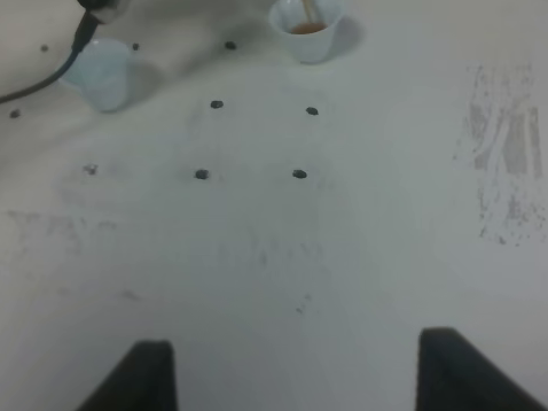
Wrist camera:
So is the spot at (x=234, y=17) further from the camera than 100 cm, would you say? Answer yes or no.
No
Which is closest to the camera between the spot at (x=271, y=51) and the spot at (x=0, y=316)? Answer in a sentence.
In this photo, of the spot at (x=271, y=51) and the spot at (x=0, y=316), the one closer to the camera is the spot at (x=0, y=316).
Distance from camera to the spot at (x=431, y=179): does it exceed 25 cm? Answer yes or no.
Yes
Compute the depth of the spot at (x=251, y=106) in camera coordinates. Measure in centimeters. Answer in a sentence.
In camera coordinates, the spot at (x=251, y=106) has a depth of 54.0 cm.
Need depth of the spot at (x=21, y=282) from the camera. Measure in centimeters. Answer in a sentence.
In this image, the depth of the spot at (x=21, y=282) is roughly 46.0 cm.
Tell me how far into the scene the spot at (x=440, y=139) sits, measured from the camera. Measure in centimeters. Answer in a sentence.
The spot at (x=440, y=139) is at a depth of 49.1 cm.
I need the actual distance from the spot at (x=431, y=179) to the spot at (x=21, y=282), not the on-screen one. Measure in centimeters. Answer in a sentence.
The distance from the spot at (x=431, y=179) to the spot at (x=21, y=282) is 28.3 cm.
